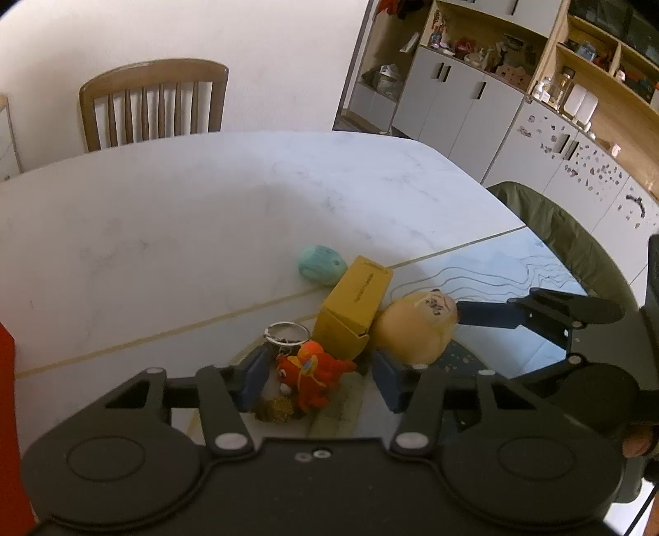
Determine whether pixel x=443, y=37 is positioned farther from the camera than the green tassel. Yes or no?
I don't see the green tassel anywhere in the frame.
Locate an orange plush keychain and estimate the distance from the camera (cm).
x=314, y=373, 15.6 centimetres
